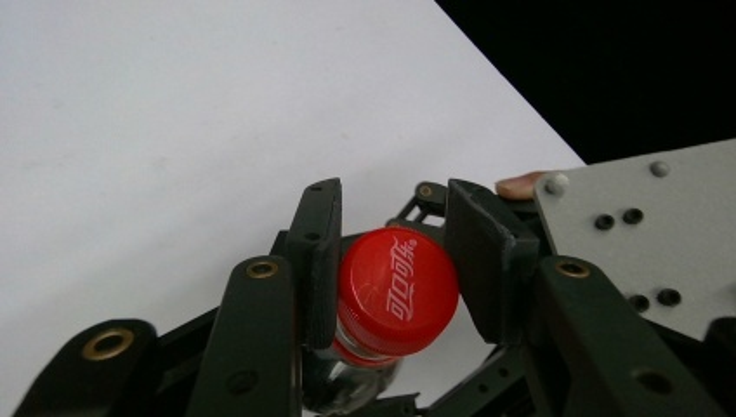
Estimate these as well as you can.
[INFO] viewer distance to the red cap: 9 cm.
[INFO] width of the red cap: 3 cm.
